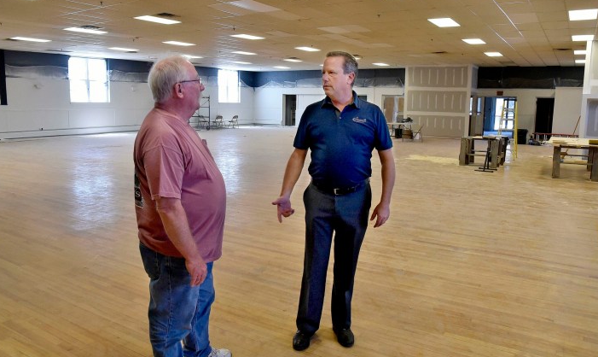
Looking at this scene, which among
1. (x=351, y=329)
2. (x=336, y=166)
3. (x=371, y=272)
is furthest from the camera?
(x=371, y=272)

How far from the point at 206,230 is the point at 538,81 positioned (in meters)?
21.3

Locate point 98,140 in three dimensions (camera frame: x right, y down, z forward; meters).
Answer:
(-6.77, -1.28, 16.35)

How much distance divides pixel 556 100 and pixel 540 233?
54.5ft

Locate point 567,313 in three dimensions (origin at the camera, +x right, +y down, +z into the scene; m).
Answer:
(1.76, 0.89, 3.18)

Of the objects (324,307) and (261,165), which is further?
(261,165)

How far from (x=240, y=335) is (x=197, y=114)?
23129 mm

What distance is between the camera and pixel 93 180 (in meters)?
8.26

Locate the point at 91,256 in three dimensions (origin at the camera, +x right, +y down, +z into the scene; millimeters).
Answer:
(-1804, 679, 4210)

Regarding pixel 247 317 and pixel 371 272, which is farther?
pixel 371 272

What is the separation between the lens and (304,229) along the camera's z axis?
17.2ft

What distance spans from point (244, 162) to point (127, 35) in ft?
16.5

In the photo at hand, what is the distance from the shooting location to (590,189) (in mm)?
8123

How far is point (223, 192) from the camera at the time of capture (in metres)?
2.02

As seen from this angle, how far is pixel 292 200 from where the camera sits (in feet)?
22.3

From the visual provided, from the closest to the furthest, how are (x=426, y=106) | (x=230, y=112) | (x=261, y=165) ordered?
(x=261, y=165), (x=426, y=106), (x=230, y=112)

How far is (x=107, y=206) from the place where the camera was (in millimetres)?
6282

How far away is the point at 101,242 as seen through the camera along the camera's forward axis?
4667 mm

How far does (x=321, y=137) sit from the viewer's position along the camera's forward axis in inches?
97.0

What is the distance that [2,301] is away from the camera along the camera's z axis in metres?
3.23

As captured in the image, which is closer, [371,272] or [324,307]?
[324,307]

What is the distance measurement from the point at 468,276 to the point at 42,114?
1754 cm

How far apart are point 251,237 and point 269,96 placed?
23.1m
